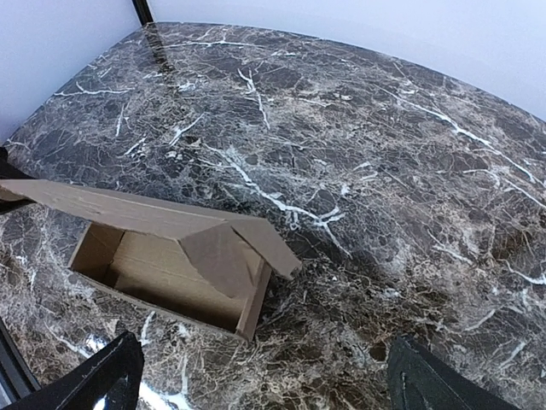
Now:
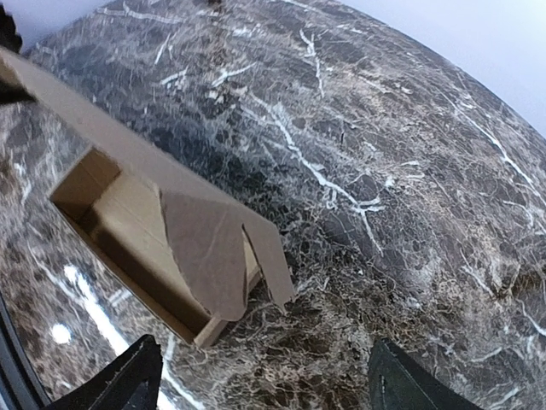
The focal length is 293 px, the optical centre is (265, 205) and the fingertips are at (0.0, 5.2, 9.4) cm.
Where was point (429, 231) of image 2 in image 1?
[393, 223]
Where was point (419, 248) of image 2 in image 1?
[386, 242]
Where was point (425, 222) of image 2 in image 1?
[387, 216]
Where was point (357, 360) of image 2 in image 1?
[350, 356]
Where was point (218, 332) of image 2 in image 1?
[219, 360]
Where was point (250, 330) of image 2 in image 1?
[248, 353]
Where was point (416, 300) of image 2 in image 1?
[394, 289]
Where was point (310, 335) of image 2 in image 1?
[301, 344]
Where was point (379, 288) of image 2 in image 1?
[355, 288]
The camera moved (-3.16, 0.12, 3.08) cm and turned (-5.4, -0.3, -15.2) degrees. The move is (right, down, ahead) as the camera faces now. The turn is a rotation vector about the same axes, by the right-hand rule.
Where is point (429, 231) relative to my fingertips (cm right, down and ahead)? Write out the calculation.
In image 1: (393, 223)
Lens distortion: too large to triangulate
Estimated depth: about 25.0 cm
Right of the camera: about 15.8 cm
Down from the camera: about 2.5 cm
From the fingertips = (right, down, depth) - fingertips = (15.8, 2.5, 25.0) - (0.0, 5.2, 9.4) = (15.8, -2.7, 15.6) cm
Between the fingers? no
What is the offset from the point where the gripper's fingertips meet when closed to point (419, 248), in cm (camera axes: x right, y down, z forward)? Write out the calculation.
In image 1: (386, 242)
Lens distortion: too large to triangulate
Estimated depth: about 24.2 cm
Right of the camera: about 14.2 cm
Down from the camera: about 4.0 cm
From the fingertips = (right, down, depth) - fingertips = (14.2, 4.0, 24.2) - (0.0, 5.2, 9.4) = (14.2, -1.2, 14.8) cm
Between the fingers? no
